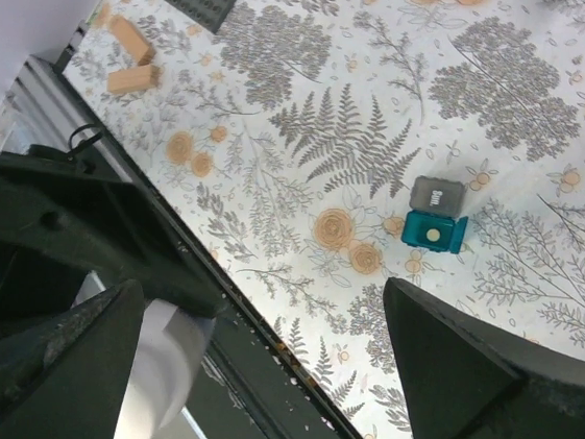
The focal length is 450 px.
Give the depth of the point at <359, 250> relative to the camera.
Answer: Around 417 millimeters
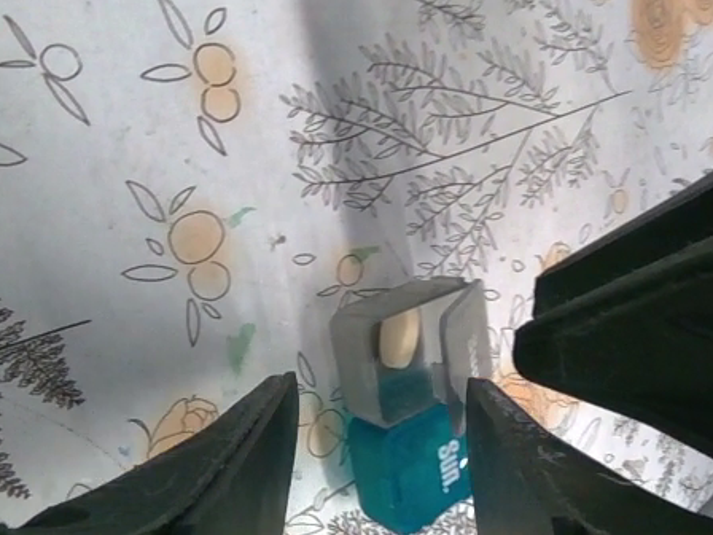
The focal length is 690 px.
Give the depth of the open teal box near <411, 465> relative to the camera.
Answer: Around 160 millimeters
